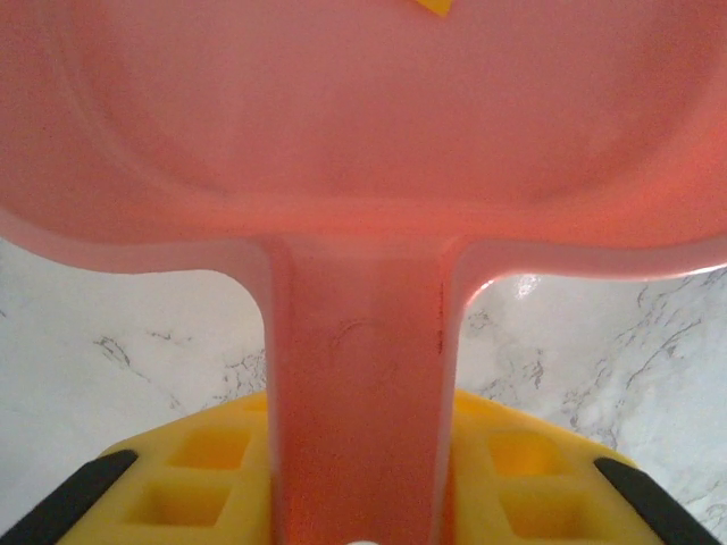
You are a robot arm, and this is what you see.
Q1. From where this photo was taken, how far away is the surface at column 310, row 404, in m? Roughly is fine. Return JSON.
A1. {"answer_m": 0.06}

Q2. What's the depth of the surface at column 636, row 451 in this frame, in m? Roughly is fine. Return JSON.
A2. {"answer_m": 0.16}

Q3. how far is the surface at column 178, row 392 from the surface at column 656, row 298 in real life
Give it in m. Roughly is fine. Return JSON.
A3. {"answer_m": 0.16}

